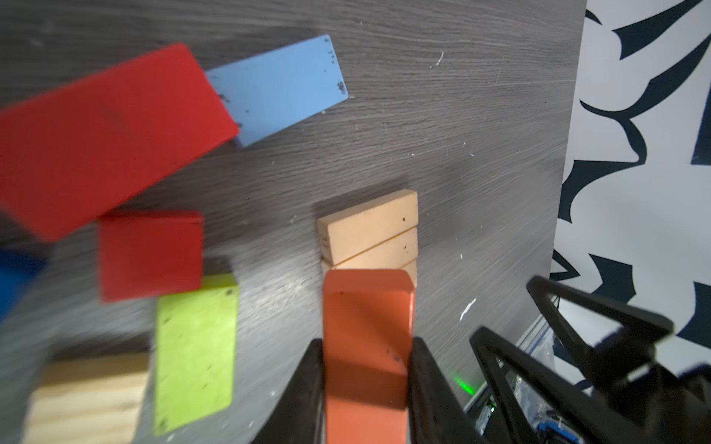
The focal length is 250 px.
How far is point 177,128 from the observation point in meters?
0.080

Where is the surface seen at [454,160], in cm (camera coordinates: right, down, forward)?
(8.2, -4.3, 22.4)

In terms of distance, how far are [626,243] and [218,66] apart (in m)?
0.620

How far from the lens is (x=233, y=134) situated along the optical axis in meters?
0.089

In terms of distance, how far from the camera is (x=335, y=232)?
0.142m

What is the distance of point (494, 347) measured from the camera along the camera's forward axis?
129mm

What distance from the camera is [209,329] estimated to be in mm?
111

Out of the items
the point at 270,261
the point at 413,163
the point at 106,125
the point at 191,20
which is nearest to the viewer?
the point at 106,125

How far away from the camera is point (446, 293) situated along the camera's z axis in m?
0.255

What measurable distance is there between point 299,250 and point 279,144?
0.188 ft

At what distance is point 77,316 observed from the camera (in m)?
0.095

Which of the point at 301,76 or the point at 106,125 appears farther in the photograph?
the point at 301,76

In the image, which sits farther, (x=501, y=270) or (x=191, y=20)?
(x=501, y=270)

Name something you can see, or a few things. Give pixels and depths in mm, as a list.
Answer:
- red cube (150, 256): 93 mm
- plain wood cube (87, 400): 90 mm
- light blue bar (276, 87): 109 mm
- lime green block (197, 354): 109 mm
- long red block (100, 134): 70 mm
- orange bar (369, 304): 76 mm

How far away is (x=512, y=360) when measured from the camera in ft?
0.405

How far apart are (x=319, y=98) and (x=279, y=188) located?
0.157 feet

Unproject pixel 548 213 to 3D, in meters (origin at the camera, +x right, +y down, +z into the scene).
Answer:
(0.302, 0.003, 0.405)

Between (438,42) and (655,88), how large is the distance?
1.344ft
